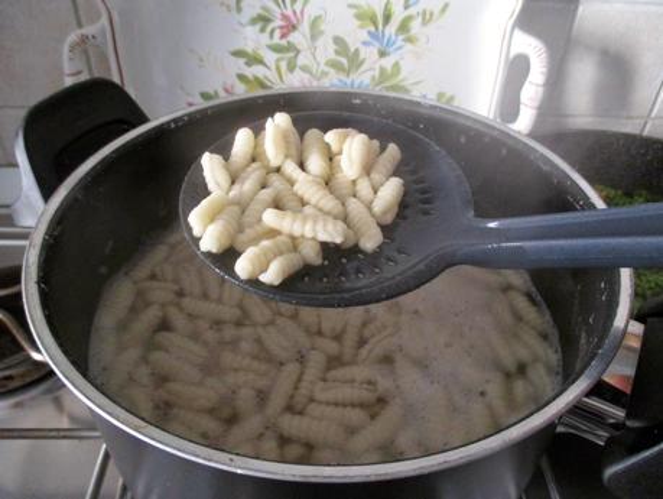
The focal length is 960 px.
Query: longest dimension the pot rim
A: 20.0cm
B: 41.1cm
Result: A
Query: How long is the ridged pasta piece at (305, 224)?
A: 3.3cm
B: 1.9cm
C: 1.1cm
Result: A
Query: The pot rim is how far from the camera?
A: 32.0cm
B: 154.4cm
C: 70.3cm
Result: A
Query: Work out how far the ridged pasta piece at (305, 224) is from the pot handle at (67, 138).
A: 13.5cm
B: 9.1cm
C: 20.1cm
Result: A
